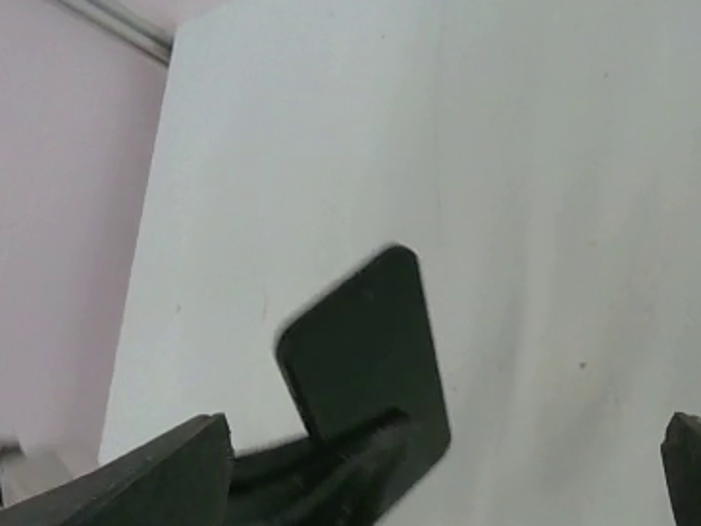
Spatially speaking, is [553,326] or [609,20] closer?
[553,326]

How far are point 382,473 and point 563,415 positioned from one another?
7.88 inches

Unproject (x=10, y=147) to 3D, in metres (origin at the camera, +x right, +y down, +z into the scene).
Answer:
(-0.369, -0.123, 0.898)

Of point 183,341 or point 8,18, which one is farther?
point 8,18

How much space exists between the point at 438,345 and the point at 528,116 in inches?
7.54

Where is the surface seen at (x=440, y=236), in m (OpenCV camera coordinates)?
(0.073, -0.021, 0.613)

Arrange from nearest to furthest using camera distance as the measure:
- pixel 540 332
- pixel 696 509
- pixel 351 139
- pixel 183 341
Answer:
1. pixel 696 509
2. pixel 540 332
3. pixel 351 139
4. pixel 183 341

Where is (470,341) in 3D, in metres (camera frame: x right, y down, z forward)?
(0.091, 0.060, 0.561)

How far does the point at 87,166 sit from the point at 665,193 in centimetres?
70.5

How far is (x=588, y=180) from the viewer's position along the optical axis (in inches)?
21.01

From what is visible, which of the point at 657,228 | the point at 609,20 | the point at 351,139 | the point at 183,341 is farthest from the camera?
the point at 183,341

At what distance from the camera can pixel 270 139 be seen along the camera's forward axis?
80.8 centimetres

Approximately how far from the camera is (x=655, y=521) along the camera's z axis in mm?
427

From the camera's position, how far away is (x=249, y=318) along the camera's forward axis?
74.7 centimetres

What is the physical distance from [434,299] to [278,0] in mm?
440

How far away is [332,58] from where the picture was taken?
0.78 meters

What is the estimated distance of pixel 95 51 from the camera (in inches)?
38.99

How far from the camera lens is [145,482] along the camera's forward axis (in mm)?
112

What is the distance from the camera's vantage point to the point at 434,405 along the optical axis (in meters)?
0.36

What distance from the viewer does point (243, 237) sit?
791 millimetres

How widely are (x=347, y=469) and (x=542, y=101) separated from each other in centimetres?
37.0

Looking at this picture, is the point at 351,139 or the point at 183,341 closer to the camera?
the point at 351,139

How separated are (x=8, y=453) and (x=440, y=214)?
16.74 inches
